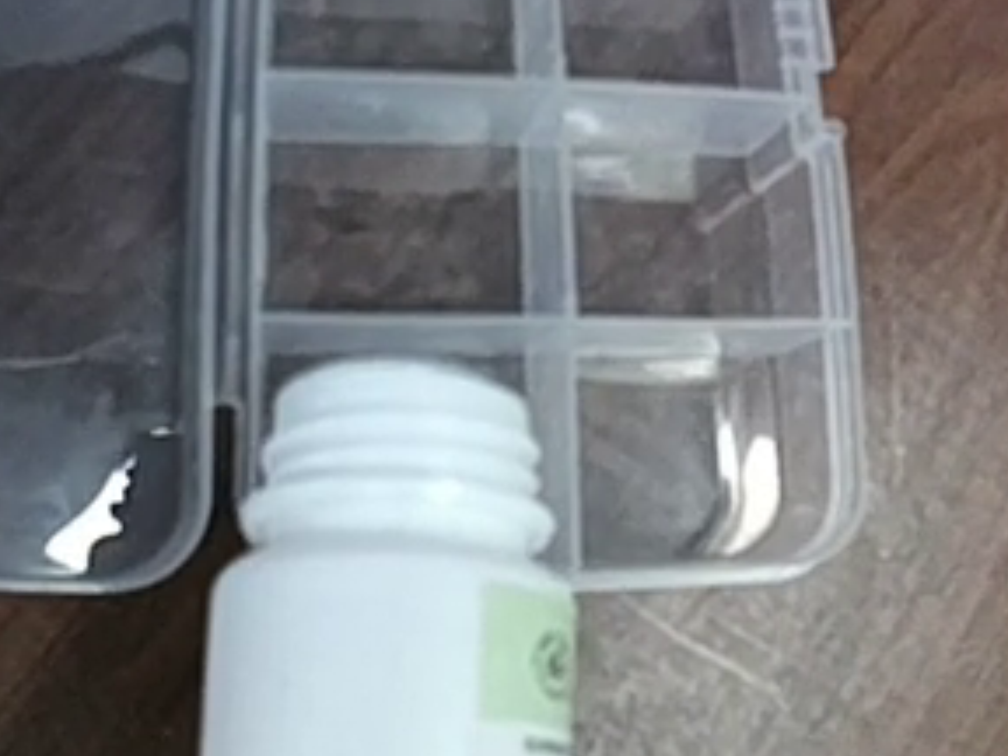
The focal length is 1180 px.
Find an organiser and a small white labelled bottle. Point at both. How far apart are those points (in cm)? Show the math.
Organiser: at (96, 50), depth ~ 13.7 cm
Small white labelled bottle: at (390, 628), depth ~ 7.9 cm
Gap across the image ~ 6.2 cm
Depth gap = 13.7 - 7.9 = 5.8 cm
Straight-line distance = sqrt(gap across the image**2 + depth gap**2) = sqrt(6.2**2 + 5.8**2) = 8.5 cm
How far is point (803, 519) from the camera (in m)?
0.132
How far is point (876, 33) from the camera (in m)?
0.146
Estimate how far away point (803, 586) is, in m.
0.130
